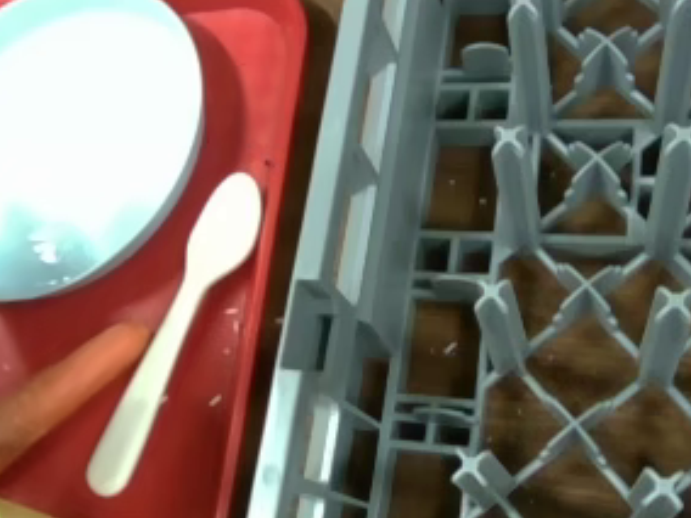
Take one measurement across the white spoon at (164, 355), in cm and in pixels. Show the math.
True span: about 15.7 cm
Edge pixels: (96, 492), (252, 181)
Span in pixels = sqrt((252 - 96)^2 + (492 - 181)^2) = 348 px
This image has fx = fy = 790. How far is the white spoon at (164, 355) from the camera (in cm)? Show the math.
Distance from the camera = focal length * true span / span in pixels = 790 * 15.7 / 348 = 35.6 cm
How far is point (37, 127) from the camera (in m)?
0.427
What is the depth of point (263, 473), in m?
0.235
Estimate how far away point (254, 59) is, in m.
0.400
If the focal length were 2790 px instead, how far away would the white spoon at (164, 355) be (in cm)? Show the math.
Distance from the camera = focal length * true span / span in pixels = 2790 * 15.7 / 348 = 125.9 cm
